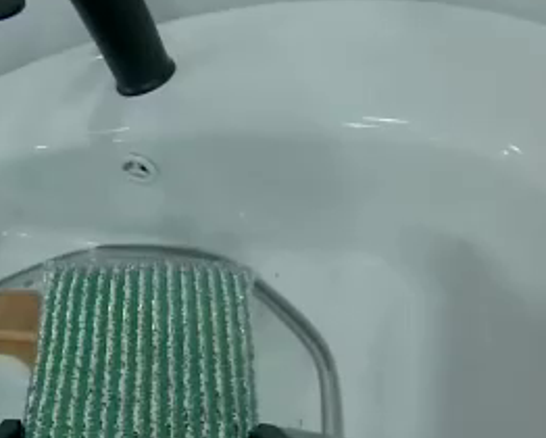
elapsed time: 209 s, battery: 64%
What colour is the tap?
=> Black
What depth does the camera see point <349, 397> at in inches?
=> About 7.9 in.
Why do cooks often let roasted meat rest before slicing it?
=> Resting helps the meat keep more of its juices when it is cut.
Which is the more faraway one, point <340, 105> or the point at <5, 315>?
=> Point <340, 105>, I'd say.
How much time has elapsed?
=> 209 seconds
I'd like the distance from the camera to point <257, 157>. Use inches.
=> I'd estimate 7.7 in.
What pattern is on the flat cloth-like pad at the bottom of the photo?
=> Shiny ribbed stripes
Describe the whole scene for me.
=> The view looks down into a glossy sink with a dark tap reaching in from the upper left. Near the bottom, a striped scrubbing pad is held over a clear-rimmed dish, with something brown at the left edge. Most of the sink around them is empty.
